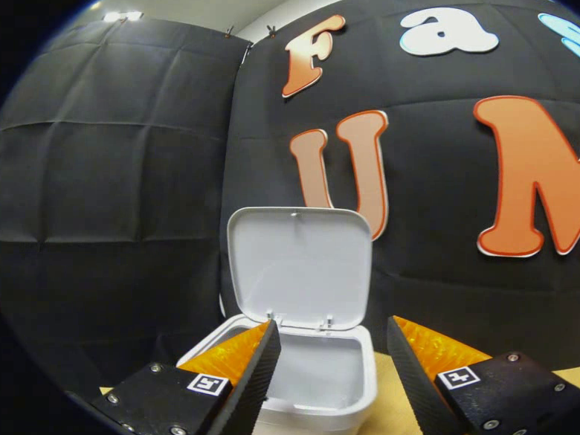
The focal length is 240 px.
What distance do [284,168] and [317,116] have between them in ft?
0.603

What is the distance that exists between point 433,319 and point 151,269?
31.57 inches

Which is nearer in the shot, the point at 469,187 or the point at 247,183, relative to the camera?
the point at 469,187

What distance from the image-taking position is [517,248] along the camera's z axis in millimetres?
245

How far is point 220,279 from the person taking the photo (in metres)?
0.737

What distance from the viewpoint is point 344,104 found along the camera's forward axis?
489mm

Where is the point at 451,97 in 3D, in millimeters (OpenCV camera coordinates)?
(282, -251, 304)

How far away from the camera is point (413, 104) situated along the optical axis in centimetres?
36.4

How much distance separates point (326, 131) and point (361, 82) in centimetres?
16.3

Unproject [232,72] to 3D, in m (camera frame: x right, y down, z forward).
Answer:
(-0.250, -0.638, 0.753)

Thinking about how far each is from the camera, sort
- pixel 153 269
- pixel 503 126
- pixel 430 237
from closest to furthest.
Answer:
pixel 503 126 < pixel 430 237 < pixel 153 269

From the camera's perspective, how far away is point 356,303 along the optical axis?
0.292 meters

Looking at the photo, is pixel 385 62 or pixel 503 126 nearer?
pixel 503 126

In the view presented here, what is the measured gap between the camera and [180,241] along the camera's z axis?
67.1 cm

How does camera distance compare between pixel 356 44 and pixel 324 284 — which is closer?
pixel 324 284

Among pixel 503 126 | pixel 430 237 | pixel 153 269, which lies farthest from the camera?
pixel 153 269

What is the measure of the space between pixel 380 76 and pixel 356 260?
0.449 metres

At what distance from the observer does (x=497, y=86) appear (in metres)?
0.229

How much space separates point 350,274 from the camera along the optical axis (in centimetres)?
29.3

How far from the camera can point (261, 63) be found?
68.0cm

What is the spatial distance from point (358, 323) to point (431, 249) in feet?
0.692

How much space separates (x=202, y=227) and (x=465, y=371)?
76.7 cm

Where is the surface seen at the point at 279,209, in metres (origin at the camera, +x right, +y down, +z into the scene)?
(-0.013, -0.011, 0.287)
